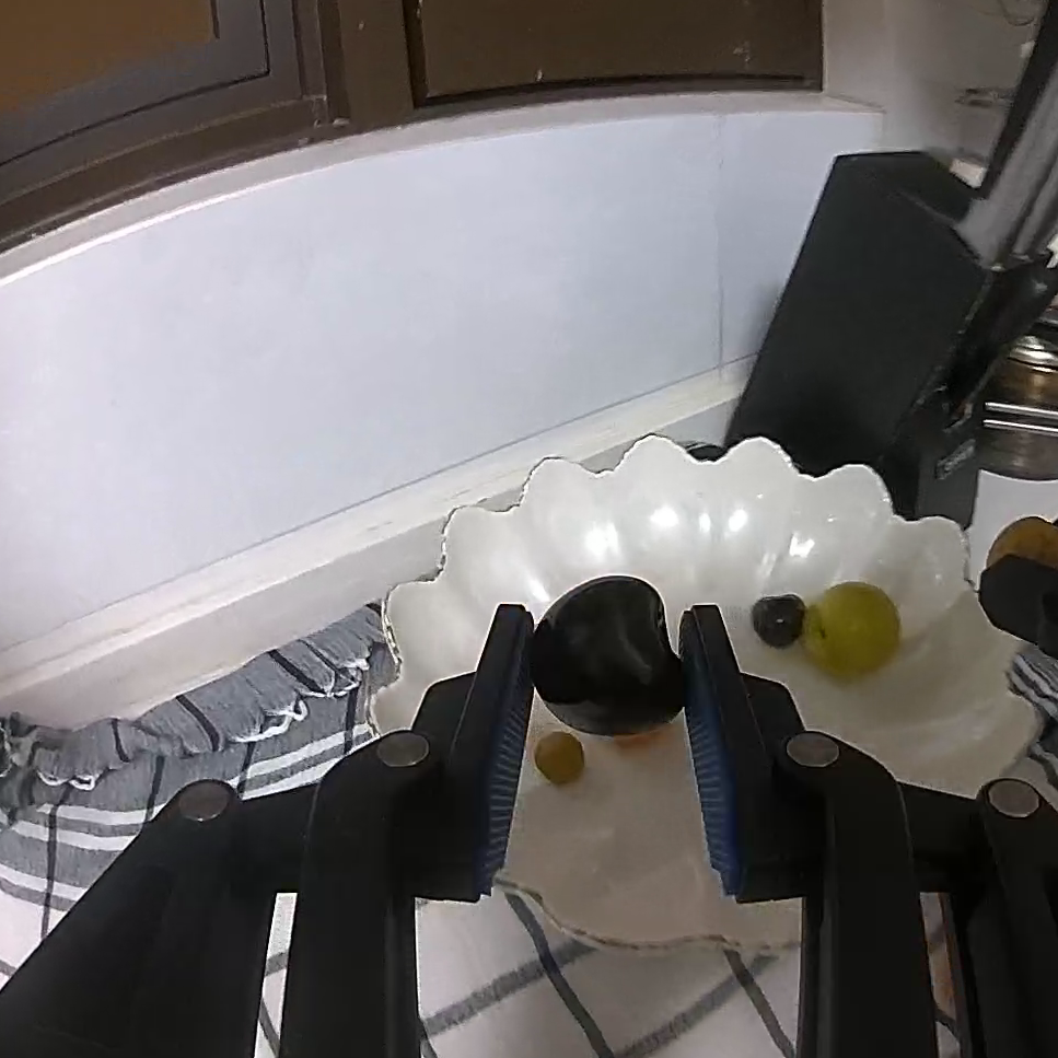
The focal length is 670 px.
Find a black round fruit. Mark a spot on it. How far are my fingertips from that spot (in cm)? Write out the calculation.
Where the fingertips would meet: at (605, 628), depth ≈ 13.1 cm
Black round fruit: at (609, 670), depth ≈ 10.9 cm
Ahead = object depth − fingertip depth = 10.9 − 13.1 = -2.2 cm
Right of the fingertips ≈ 0.1 cm
Down from the fingertips ≈ 0.2 cm
Distance = √(ahead² + right² + down²) = √((-2.2)² + 0.1² + 0.2²) = 2.2 cm
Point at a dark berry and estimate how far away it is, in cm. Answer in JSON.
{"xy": [776, 620], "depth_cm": 32.3}
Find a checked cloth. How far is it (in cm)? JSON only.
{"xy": [615, 1023], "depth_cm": 18.4}
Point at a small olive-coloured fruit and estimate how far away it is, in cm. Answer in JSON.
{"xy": [557, 760], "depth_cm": 26.7}
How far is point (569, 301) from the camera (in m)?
0.390
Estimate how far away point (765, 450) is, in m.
0.380
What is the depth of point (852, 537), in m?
0.347
